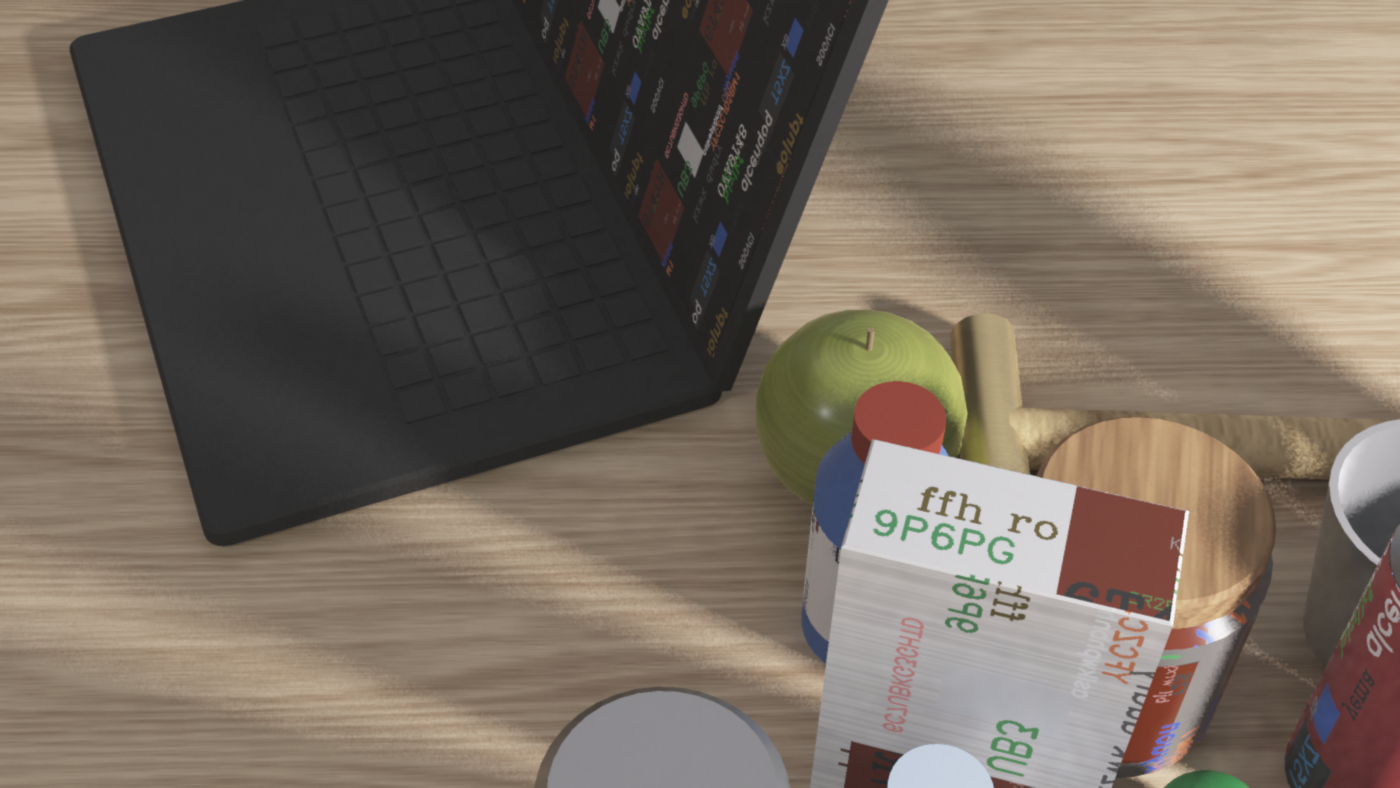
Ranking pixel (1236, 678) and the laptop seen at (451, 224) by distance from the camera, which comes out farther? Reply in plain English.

The laptop seen at (451, 224), I'd say.

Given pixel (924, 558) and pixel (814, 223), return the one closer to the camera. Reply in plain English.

Pixel (924, 558) is nearer the lens.

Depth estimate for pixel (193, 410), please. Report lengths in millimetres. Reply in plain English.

Around 753 mm.

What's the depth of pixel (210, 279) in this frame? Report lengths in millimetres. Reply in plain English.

I'd say 800 mm.

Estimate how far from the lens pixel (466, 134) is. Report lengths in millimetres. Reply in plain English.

I'd estimate 860 mm.

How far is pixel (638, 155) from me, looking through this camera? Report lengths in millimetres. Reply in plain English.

Approximately 811 mm.

